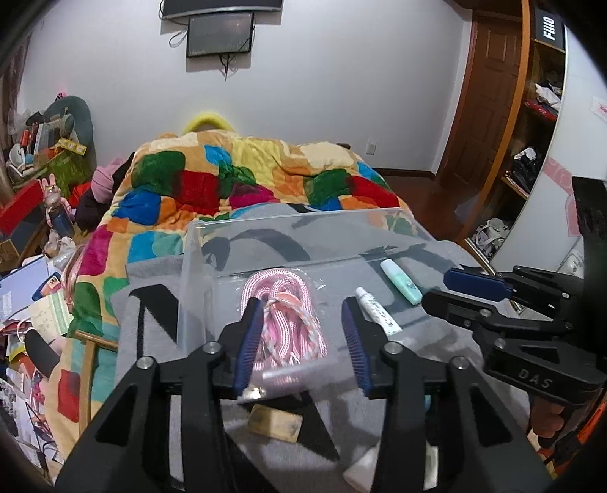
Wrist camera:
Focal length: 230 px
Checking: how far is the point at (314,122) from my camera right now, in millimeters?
1546 millimeters.

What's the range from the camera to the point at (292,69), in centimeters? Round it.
122 centimeters.

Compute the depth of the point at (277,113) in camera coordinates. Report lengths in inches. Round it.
56 inches.

